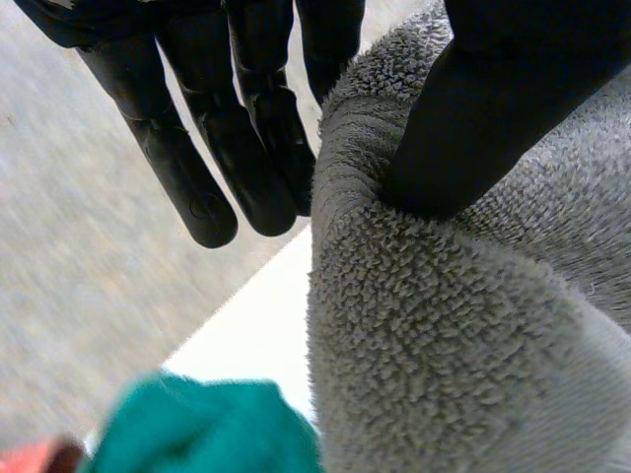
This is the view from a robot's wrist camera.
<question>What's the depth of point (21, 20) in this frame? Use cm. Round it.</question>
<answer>Approx. 46 cm.</answer>
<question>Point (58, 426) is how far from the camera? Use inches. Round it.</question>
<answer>Approx. 22 in.</answer>
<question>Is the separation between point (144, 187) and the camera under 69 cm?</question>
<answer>Yep.</answer>
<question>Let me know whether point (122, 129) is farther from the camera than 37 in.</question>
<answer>Nope.</answer>
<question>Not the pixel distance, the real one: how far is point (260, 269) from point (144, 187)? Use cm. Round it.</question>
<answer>Approx. 22 cm.</answer>
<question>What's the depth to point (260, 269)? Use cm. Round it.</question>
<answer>Approx. 65 cm.</answer>
